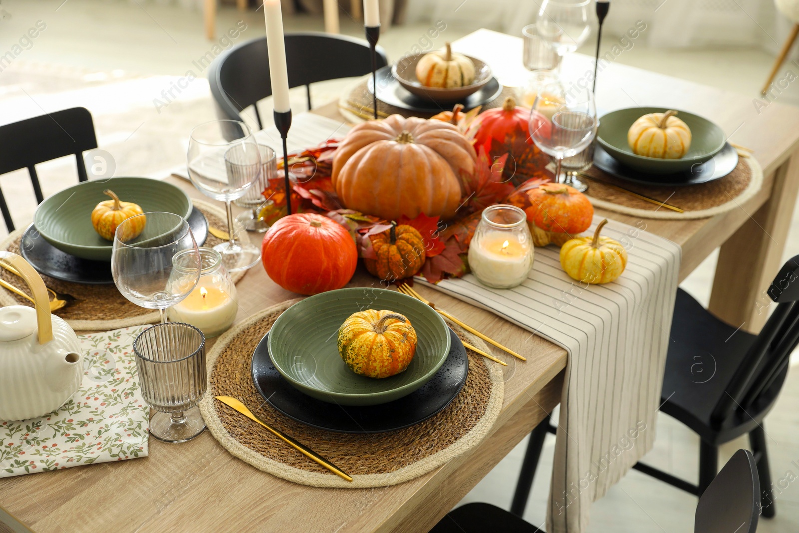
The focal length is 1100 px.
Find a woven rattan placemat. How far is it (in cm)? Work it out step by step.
Pixel: (341, 446)
Opposite edges: (199, 405), (485, 434)
Apparent size = sqrt((485 - 199)^2 + (434 - 405)^2) = 287 px
Actual size ≈ 34.4 cm
Depth = focal length * actual size / apparent size = 1100 * 34.4 / 287 = 131.8 cm
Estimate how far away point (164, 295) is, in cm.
139.2
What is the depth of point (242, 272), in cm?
162.0
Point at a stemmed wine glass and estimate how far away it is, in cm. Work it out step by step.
Pixel: (226, 177)
Opposite edges: (218, 121), (240, 268)
Apparent size = sqrt((240 - 218)^2 + (268 - 121)^2) = 149 px
Actual size ≈ 21.2 cm
Depth = focal length * actual size / apparent size = 1100 * 21.2 / 149 = 156.5 cm
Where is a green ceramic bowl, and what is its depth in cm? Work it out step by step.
Pixel: (323, 357)
Opposite edges: (268, 346), (449, 344)
Apparent size = sqrt((449 - 268)^2 + (346 - 344)^2) = 181 px
Actual size ≈ 23.1 cm
Depth = focal length * actual size / apparent size = 1100 * 23.1 / 181 = 140.4 cm
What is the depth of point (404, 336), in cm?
136.8
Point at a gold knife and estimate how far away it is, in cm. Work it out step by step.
Pixel: (282, 436)
Opposite edges: (215, 396), (351, 479)
Apparent size = sqrt((351 - 215)^2 + (479 - 396)^2) = 159 px
Actual size ≈ 19.0 cm
Depth = focal length * actual size / apparent size = 1100 * 19.0 / 159 = 131.4 cm
